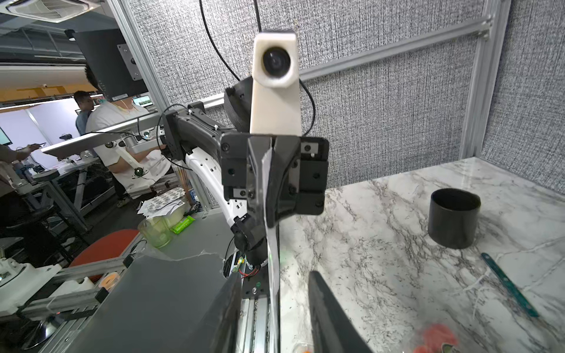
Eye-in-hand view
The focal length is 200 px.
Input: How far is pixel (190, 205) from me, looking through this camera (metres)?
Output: 0.89 m
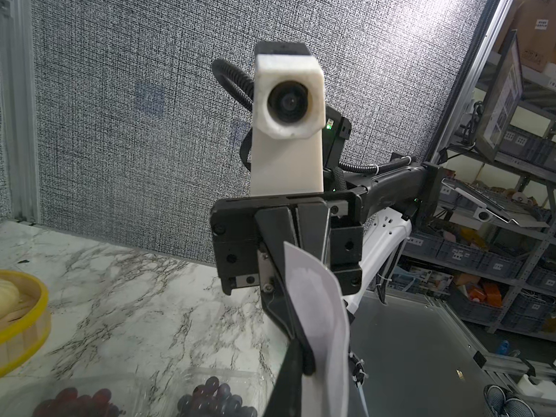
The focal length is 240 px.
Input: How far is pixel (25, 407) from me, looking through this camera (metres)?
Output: 0.33 m
